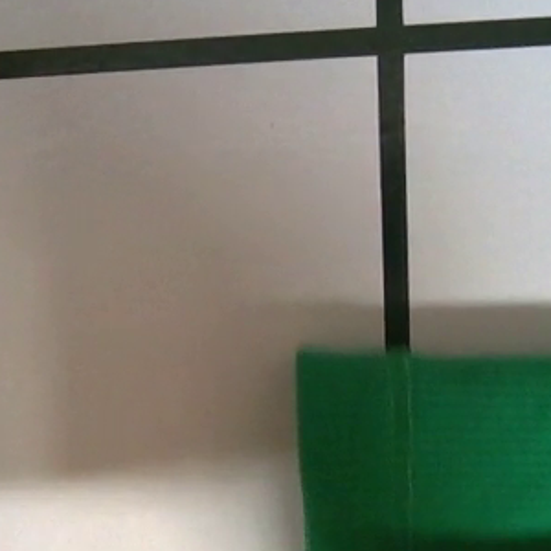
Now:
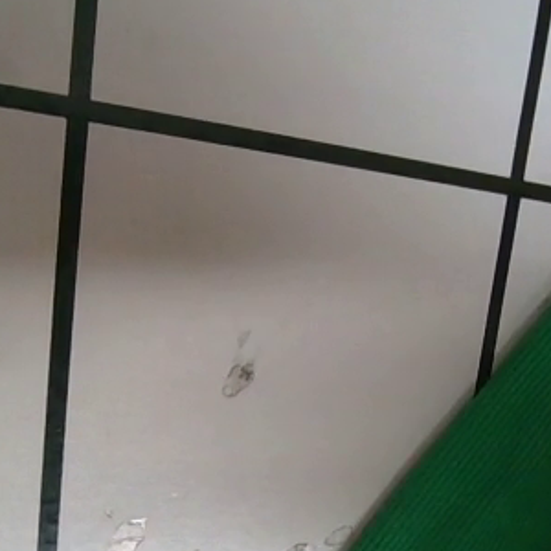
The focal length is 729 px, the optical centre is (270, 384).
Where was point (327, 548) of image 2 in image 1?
out of view
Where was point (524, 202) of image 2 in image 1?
out of view
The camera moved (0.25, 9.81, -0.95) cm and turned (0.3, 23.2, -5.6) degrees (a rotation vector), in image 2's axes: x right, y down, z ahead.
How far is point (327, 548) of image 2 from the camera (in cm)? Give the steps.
Match in image 1: out of view, so can't triangulate
Depth ≈ 17.1 cm
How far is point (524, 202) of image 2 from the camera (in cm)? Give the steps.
Match in image 1: out of view, so can't triangulate
Depth ≈ 17.1 cm
